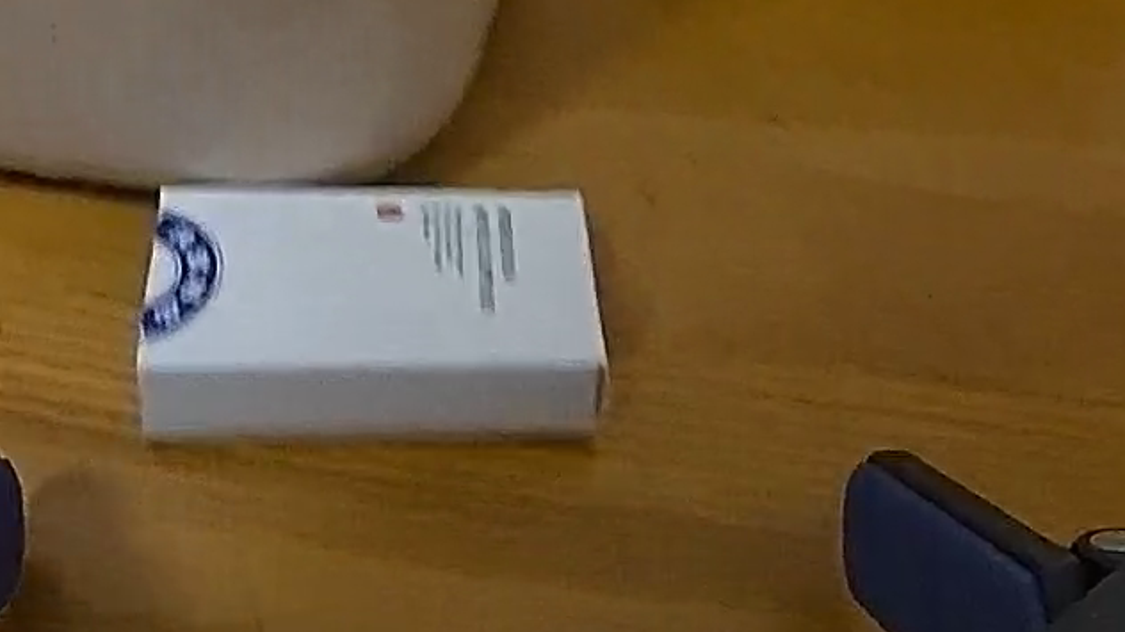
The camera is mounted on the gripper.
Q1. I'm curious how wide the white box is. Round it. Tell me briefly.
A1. The width across the white box works out to 0.03 m.

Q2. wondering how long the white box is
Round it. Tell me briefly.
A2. The span of the white box along its longest direction is 0.06 m.

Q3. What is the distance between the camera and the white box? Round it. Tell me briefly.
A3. From the viewpoint of this photo, the white box is 0.17 m away.

